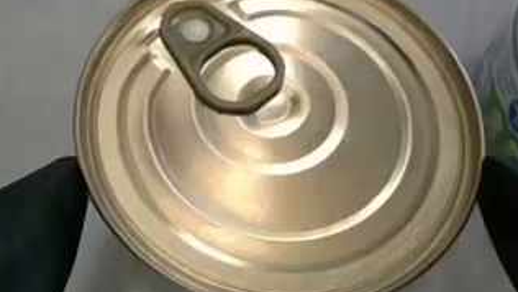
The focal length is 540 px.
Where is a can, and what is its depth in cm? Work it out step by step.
Location: (277, 130)
Endpoints: (94, 198), (464, 74)
Size in the image = √((464 − 94)² + (198 − 74)²) = 390 px
Real size ≈ 7.6 cm
Distance = focal length × real size ÷ size in the image = 540 × 7.6 ÷ 390 = 10.5 cm
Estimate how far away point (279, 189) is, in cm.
9.8
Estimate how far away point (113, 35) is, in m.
0.11
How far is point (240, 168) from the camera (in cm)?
9.9
